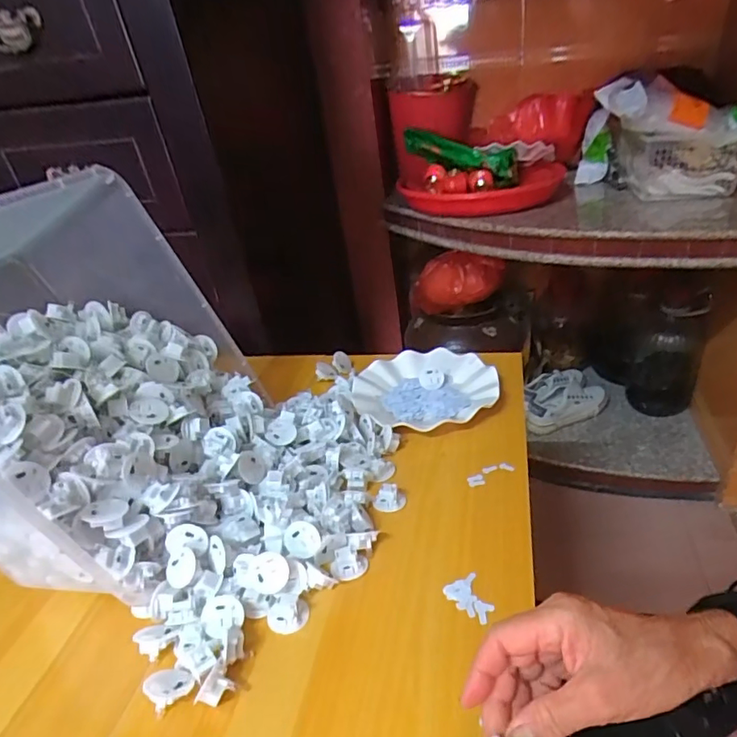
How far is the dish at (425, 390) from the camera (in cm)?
68.8
